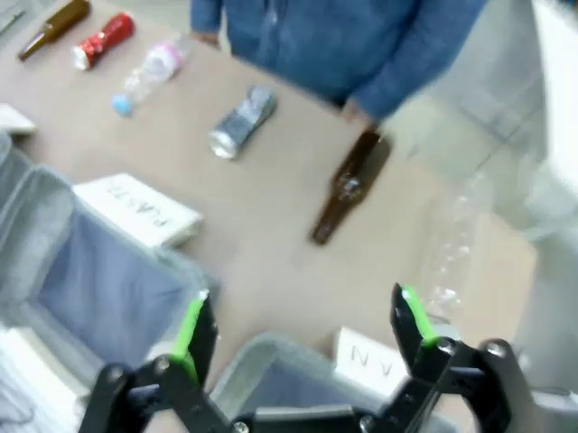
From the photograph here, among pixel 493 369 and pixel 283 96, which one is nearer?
pixel 493 369

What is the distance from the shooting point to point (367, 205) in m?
0.407

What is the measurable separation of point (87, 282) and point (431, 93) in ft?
5.076

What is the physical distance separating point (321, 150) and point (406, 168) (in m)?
0.119

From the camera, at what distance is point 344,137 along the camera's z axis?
1.445ft

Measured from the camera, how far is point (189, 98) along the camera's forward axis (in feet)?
1.619

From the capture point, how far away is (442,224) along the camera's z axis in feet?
1.281

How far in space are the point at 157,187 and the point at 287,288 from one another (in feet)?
0.770

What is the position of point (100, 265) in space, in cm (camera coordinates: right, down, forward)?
(-22.4, 5.0, 36.2)

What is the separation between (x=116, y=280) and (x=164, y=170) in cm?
17.6

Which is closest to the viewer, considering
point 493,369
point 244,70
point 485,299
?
point 493,369

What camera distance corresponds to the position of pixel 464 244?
37.9cm

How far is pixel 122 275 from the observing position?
0.363 meters

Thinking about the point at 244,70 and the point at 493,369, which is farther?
the point at 244,70

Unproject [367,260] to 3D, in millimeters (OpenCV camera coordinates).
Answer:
(101, 42, 386)

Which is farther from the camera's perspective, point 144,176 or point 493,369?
point 144,176

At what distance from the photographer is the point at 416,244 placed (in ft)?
1.267

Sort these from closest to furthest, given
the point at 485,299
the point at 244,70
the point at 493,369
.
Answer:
the point at 493,369, the point at 485,299, the point at 244,70

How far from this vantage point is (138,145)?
0.470 metres

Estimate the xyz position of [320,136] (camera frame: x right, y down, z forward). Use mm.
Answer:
(52, -123, 445)

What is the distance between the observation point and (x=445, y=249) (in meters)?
0.380

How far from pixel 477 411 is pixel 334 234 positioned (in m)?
0.321

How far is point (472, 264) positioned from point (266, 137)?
327 mm
